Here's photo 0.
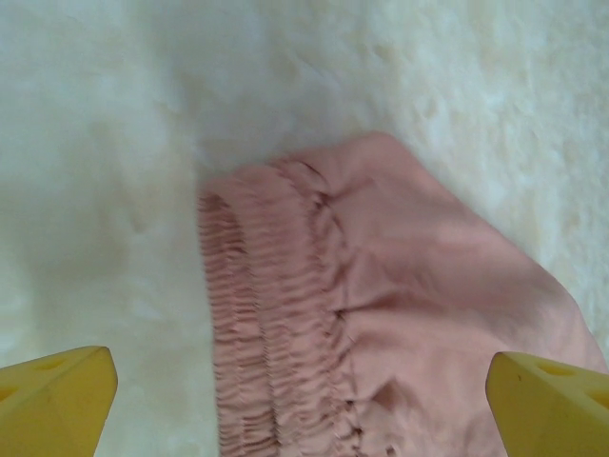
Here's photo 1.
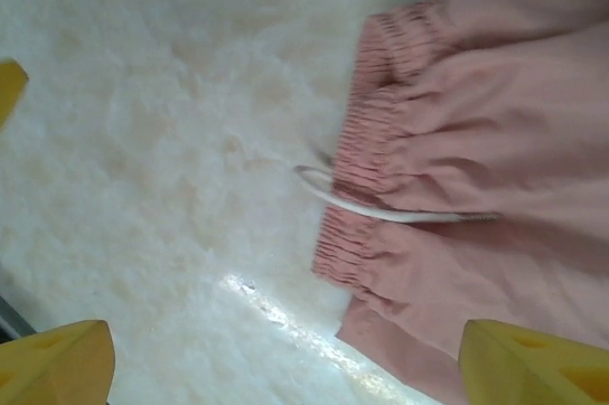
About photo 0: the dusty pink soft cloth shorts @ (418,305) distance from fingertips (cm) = 10.7
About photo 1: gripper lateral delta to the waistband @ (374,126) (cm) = right by 5.0
